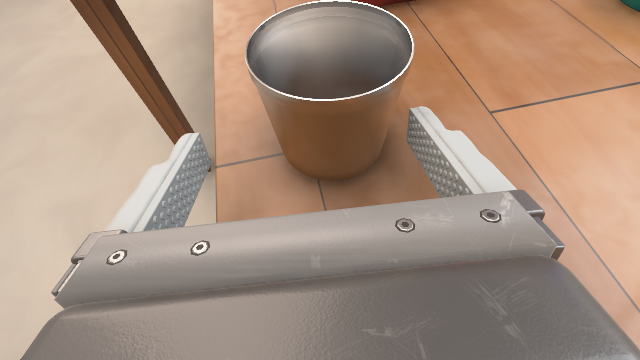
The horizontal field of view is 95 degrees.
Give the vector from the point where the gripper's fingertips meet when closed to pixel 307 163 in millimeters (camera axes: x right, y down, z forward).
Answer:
(0, 13, 23)

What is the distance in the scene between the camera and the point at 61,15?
6.220 ft

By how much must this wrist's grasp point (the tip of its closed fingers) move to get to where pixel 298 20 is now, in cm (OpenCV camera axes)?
(-0.6, -7.5, 2.1)

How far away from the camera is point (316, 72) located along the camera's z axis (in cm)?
21.5

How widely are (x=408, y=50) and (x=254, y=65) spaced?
8.5 cm

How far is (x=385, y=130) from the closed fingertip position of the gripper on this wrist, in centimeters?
5.0

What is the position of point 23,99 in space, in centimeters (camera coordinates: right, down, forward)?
(-145.5, -39.5, 145.2)

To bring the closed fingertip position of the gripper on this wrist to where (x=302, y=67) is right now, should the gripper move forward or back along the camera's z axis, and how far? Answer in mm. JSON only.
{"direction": "forward", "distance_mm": 46}

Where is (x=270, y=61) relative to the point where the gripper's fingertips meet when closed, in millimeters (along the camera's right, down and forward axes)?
(-24, -50, 23)

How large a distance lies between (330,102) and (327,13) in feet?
0.28

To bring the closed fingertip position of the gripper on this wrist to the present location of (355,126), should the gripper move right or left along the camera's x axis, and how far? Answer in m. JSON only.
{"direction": "right", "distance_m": 0.026}

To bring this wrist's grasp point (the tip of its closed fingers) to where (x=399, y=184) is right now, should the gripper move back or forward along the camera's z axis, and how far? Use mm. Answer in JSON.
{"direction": "forward", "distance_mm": 33}

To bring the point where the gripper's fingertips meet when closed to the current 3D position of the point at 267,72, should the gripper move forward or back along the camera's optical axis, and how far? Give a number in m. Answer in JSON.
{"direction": "forward", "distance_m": 0.023}

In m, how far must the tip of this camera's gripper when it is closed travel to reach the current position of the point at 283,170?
0.05

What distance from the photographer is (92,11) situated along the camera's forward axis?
63.3 cm

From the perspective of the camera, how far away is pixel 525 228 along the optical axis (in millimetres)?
68

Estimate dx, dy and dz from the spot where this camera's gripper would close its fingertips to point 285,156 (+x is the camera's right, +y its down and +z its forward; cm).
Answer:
(-1.6, 0.8, 4.3)

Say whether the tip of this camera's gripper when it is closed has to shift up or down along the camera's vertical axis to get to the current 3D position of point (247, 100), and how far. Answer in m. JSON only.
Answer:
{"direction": "up", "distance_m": 0.043}

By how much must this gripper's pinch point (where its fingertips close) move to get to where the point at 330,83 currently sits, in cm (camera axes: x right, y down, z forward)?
(1.5, -4.9, 6.1)

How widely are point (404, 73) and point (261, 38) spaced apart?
87mm
